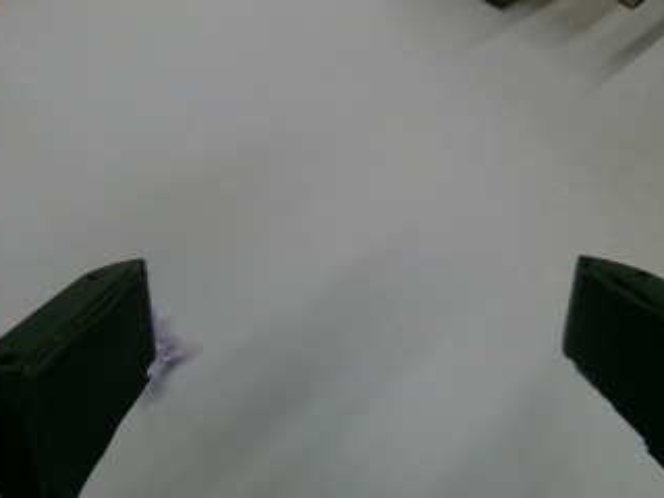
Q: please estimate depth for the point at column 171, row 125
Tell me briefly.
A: 21.9 cm or so.
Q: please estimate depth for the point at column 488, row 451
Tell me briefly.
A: 15.3 cm or so.
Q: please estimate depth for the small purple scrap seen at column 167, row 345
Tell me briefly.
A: 16.1 cm or so.
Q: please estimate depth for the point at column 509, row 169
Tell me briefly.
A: 22.3 cm or so.
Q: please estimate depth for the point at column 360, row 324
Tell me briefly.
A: 17.3 cm or so.
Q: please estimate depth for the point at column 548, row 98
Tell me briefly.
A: 25.4 cm or so.
